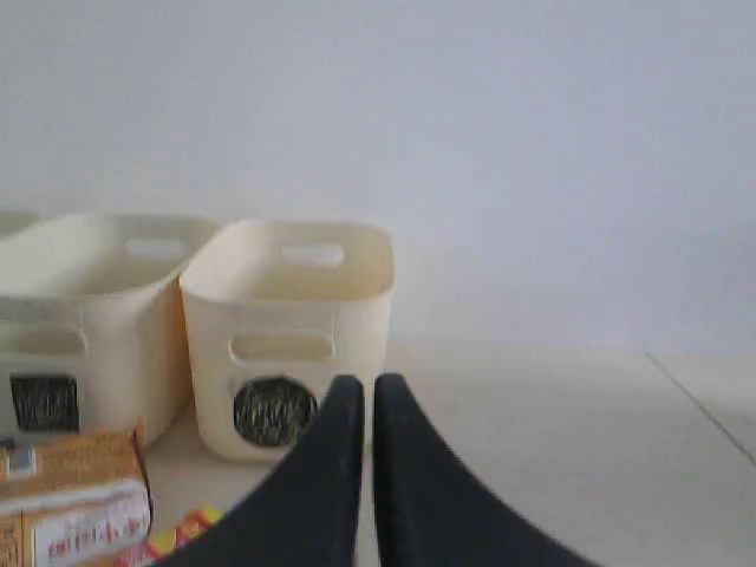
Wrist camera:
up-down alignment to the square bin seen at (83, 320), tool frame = down 12.0 cm
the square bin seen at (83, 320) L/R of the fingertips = left
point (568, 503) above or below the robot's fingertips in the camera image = below
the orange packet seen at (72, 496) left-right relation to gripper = left
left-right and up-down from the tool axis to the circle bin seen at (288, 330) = left 6.2 cm, down 13.1 cm
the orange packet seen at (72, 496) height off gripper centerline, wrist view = down 19.3 cm
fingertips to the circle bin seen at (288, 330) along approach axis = 29.0 cm
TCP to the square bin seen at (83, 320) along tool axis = 28.6 cm
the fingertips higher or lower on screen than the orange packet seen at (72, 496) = higher
